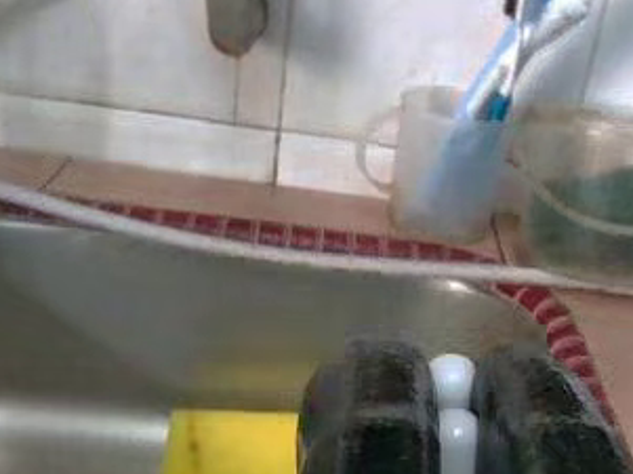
From the camera, how far is the point at 280,51, in centimetres?
Answer:
Approximately 55.0 cm
Please verify whether the lens is less than 12 cm from the point at 501,365.
Answer:
Yes
If I'm looking through this camera, how far away is the point at 457,253, in centimetres?
Answer:
Approximately 51.6 cm
What is the Euclidean distance between the point at 101,243 and the point at 501,365, in centimetres?
Answer:
Approximately 44.3 cm
